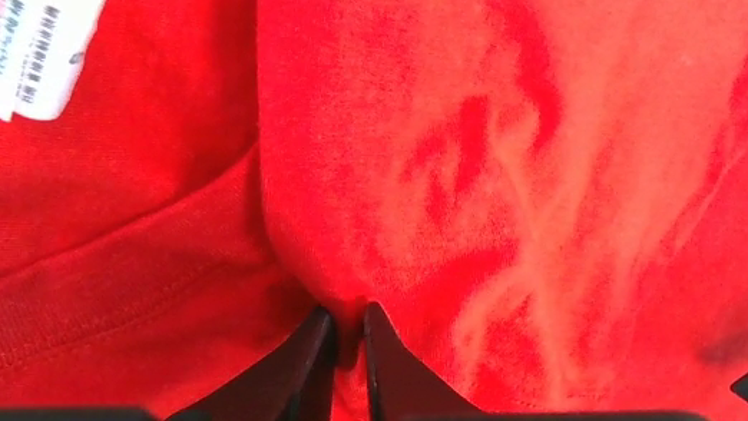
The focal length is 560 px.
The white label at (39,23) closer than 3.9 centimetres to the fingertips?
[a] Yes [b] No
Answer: b
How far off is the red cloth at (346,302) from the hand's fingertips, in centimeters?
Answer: 0.5 centimetres.
